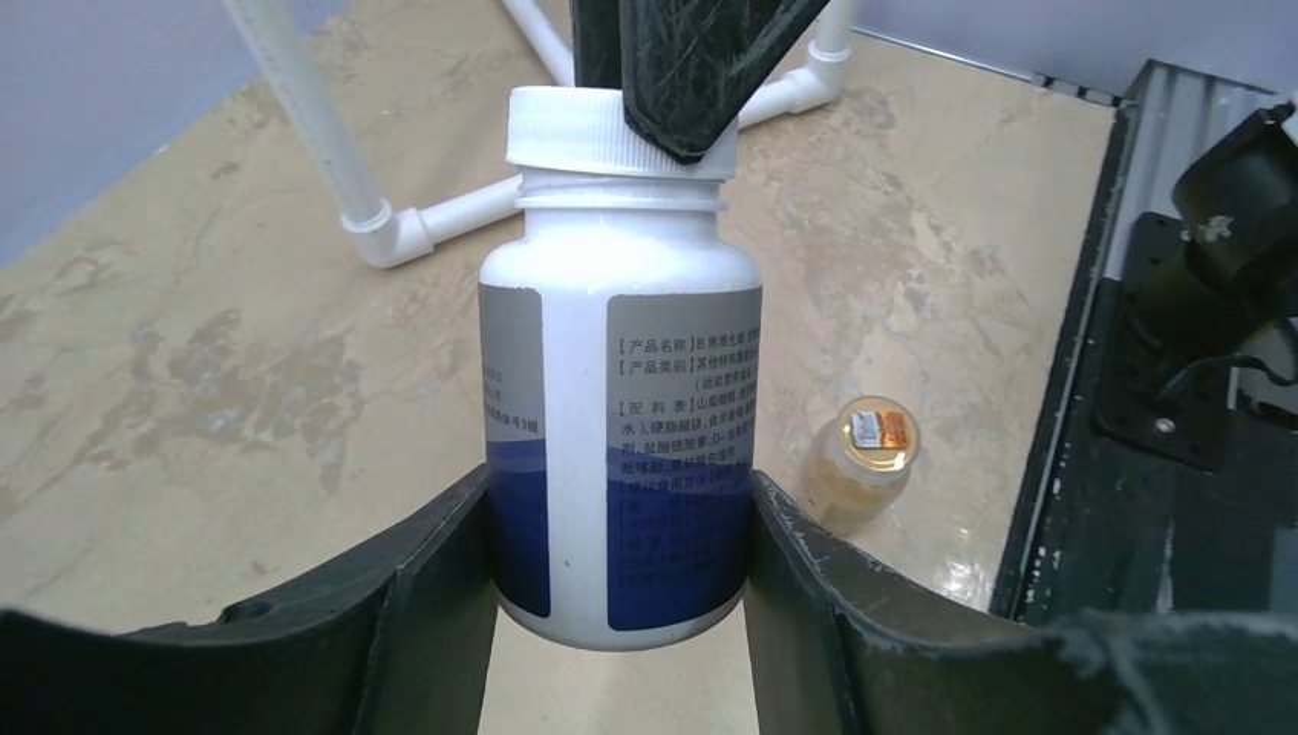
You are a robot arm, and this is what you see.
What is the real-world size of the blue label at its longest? 55 millimeters
